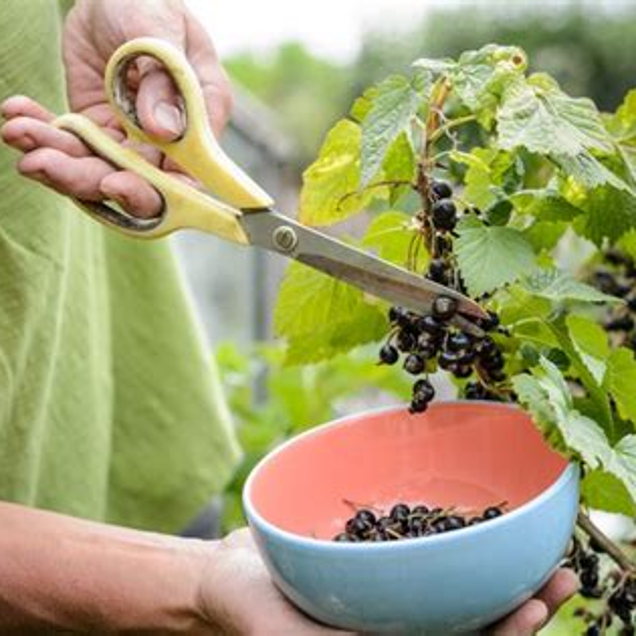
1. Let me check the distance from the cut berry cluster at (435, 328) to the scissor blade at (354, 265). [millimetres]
60 millimetres.
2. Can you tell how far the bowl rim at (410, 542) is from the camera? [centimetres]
83.3 centimetres.
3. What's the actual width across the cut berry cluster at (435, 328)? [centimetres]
4.7 centimetres.
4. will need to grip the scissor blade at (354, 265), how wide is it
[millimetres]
15 millimetres.
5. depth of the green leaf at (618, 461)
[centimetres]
85.8 centimetres.
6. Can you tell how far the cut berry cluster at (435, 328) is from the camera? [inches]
34.8 inches.
